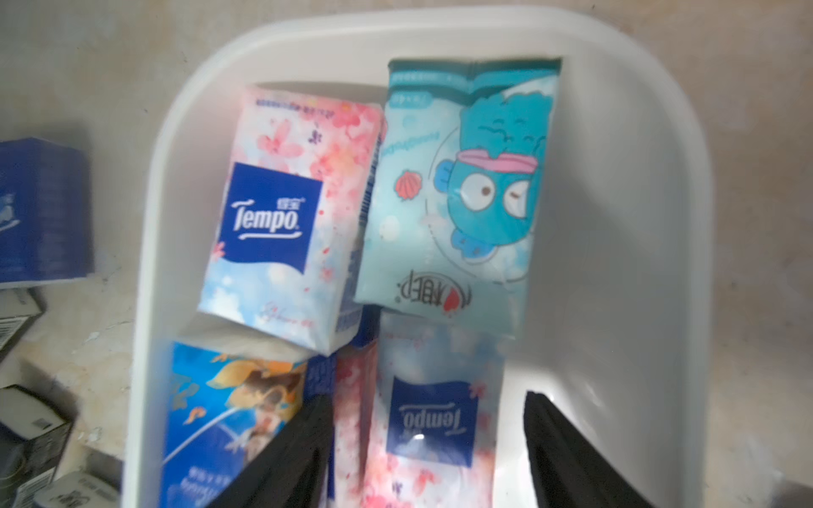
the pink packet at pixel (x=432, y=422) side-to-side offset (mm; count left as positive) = -6
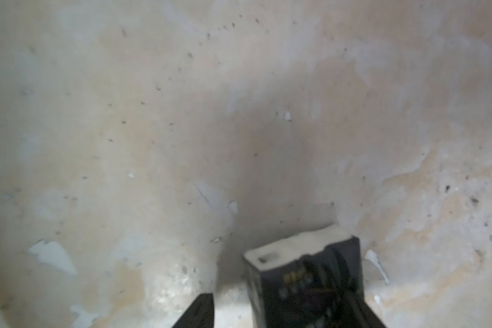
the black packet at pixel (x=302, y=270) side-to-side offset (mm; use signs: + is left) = -12
